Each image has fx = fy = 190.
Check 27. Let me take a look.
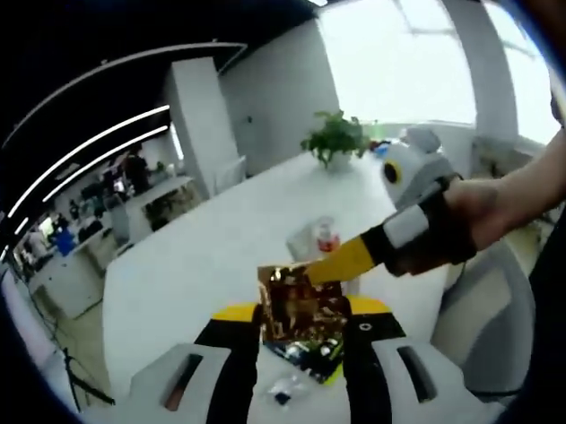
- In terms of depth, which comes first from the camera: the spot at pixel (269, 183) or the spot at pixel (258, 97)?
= spot at pixel (269, 183)
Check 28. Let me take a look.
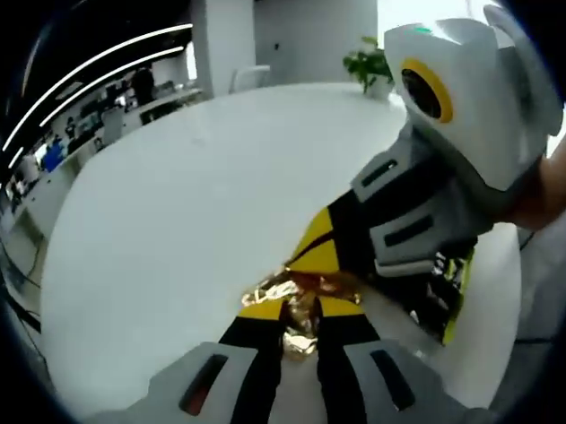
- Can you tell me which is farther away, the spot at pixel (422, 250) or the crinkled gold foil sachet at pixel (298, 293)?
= crinkled gold foil sachet at pixel (298, 293)
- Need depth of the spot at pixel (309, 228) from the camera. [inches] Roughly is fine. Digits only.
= 5
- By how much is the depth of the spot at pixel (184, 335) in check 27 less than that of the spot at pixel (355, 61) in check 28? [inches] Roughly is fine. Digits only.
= 13
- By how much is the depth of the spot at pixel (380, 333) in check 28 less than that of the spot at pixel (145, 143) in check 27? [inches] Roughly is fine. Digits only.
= 143
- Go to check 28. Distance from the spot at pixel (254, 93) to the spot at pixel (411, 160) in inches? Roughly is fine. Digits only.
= 37
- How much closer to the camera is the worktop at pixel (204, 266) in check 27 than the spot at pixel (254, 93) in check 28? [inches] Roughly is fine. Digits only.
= 10
